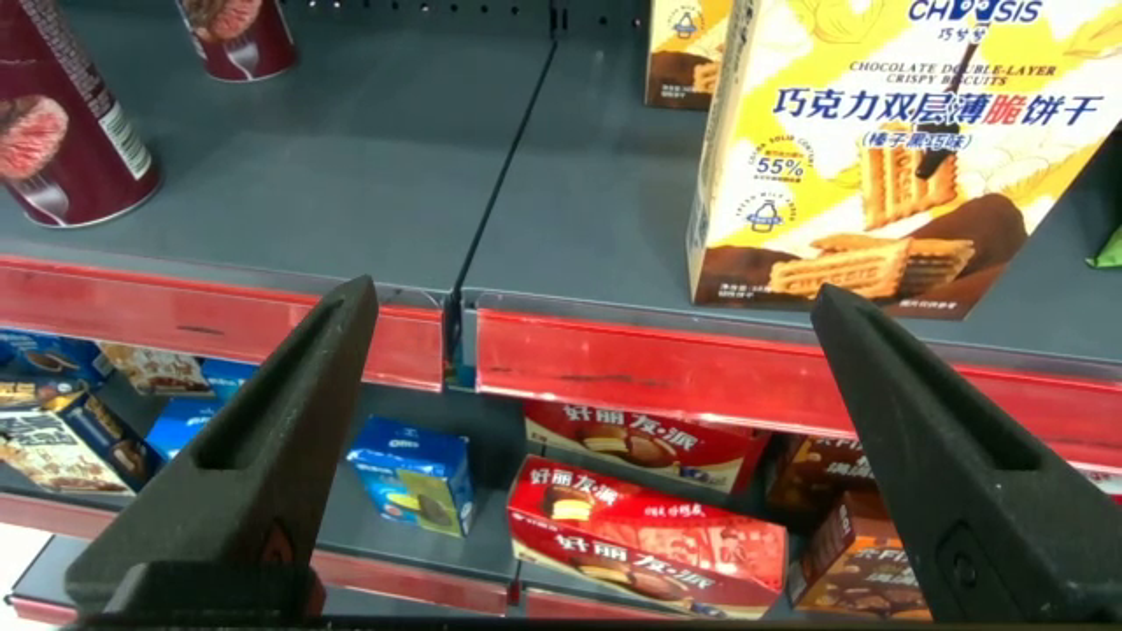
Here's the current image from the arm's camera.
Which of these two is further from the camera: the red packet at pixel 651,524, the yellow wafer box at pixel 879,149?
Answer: red packet
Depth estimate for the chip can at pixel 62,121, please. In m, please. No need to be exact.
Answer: 0.27
